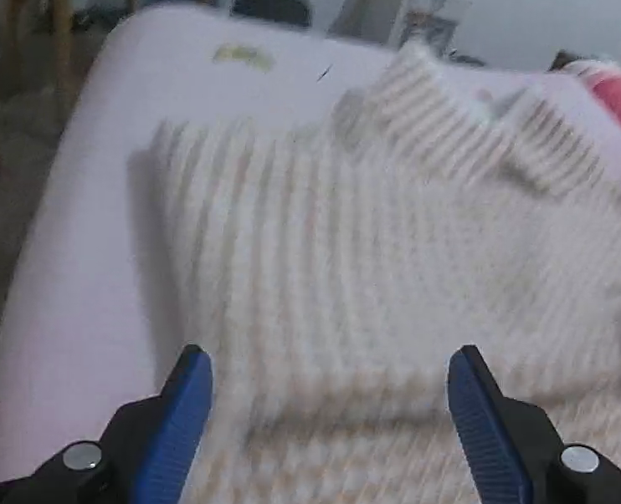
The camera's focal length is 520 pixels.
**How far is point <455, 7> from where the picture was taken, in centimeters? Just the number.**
147.7

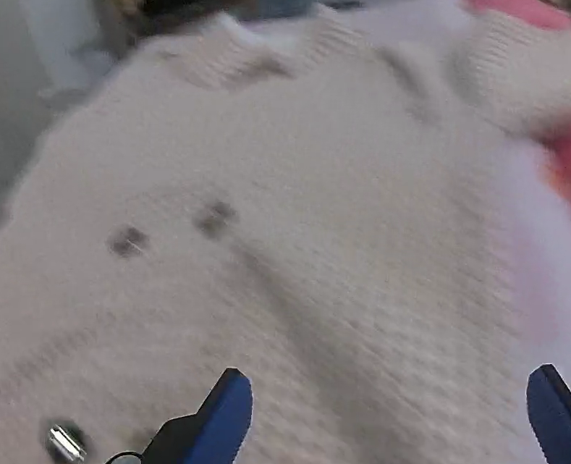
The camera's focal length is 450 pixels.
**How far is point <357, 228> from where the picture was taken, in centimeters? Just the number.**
29.4

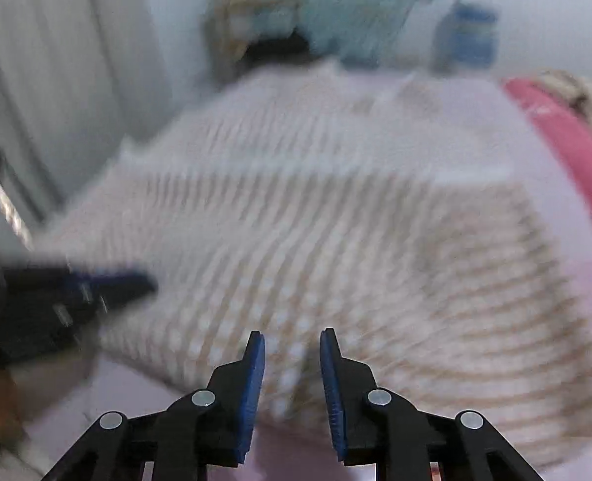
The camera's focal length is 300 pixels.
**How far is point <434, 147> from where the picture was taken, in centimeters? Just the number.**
25.8

